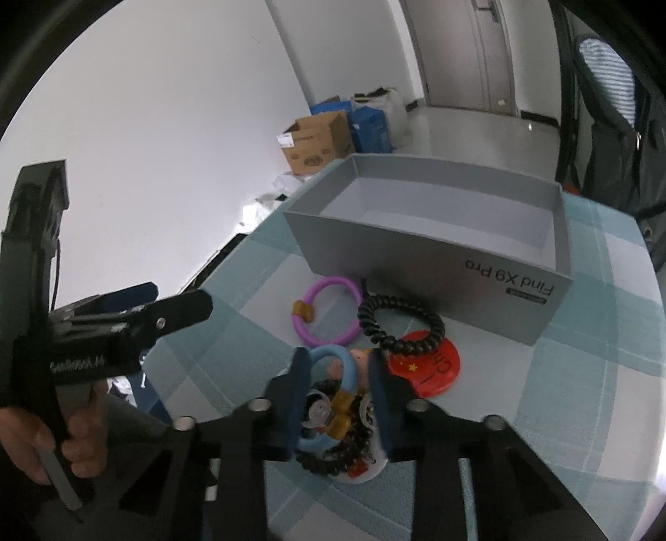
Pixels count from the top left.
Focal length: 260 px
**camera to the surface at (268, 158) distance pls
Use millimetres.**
1004 millimetres.

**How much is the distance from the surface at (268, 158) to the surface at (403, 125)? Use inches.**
32.2 inches.

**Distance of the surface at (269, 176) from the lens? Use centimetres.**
104.6 centimetres.

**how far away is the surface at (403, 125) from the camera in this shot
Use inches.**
49.2 inches.

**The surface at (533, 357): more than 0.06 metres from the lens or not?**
Yes.

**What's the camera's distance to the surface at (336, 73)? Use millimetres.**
1094 millimetres.

